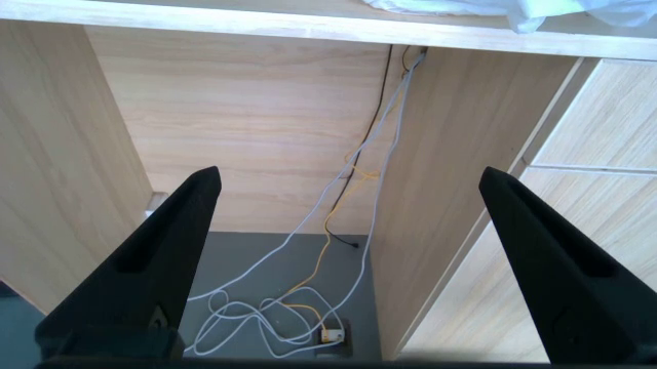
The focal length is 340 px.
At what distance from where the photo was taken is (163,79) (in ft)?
2.745

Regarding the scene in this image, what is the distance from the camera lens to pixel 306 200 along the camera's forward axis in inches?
44.89

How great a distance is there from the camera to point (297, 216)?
120.2 centimetres

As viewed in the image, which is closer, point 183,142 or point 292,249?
point 183,142

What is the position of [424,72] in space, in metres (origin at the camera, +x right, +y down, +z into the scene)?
(0.208, -0.259, 0.732)

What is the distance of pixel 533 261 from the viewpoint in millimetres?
109

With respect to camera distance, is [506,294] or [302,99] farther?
[302,99]

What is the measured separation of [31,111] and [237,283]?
71.9 centimetres

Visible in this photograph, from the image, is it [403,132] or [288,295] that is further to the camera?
[288,295]

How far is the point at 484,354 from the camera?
85.1cm

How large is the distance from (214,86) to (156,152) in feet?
0.967

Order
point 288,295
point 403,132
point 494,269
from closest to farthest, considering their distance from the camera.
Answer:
1. point 494,269
2. point 403,132
3. point 288,295

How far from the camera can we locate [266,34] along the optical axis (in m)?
0.277

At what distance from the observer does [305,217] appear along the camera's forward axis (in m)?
1.205

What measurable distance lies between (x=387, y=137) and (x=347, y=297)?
53.3 centimetres

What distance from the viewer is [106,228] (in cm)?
87.6

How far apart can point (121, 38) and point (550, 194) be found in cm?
88.5

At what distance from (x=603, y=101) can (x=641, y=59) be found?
0.139 feet

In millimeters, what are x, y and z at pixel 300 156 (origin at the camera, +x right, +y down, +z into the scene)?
(-79, -108, 1009)

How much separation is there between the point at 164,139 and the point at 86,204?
0.866 ft

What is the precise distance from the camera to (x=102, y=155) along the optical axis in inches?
32.89

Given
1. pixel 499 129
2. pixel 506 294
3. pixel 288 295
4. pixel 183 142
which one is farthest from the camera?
pixel 288 295

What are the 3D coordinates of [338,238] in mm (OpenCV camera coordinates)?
(39, 164, 1253)
